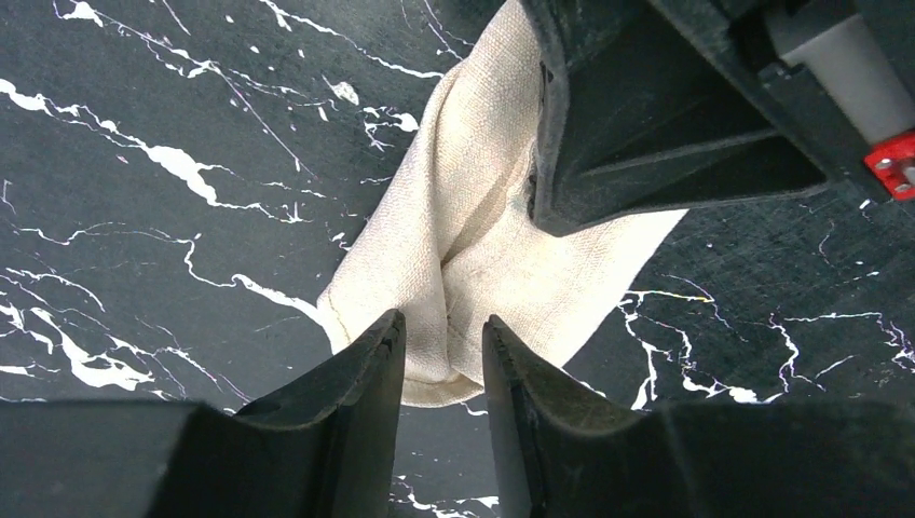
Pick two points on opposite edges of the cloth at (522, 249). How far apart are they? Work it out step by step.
Real span ~ 8.9 cm
Edge pixels: (404, 161), (607, 312)
Span in the image = sqrt((607 - 404)**2 + (312 - 161)**2) = 253 px
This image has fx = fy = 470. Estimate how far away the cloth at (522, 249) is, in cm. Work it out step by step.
Depth = focal length * real span / span in the image = 470 * 8.9 / 253 = 16.5 cm
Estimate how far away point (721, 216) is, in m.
0.17
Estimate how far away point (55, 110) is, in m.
0.16
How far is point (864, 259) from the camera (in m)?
0.17
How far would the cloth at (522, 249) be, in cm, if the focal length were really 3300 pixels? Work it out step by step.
Depth = focal length * real span / span in the image = 3300 * 8.9 / 253 = 116.1 cm
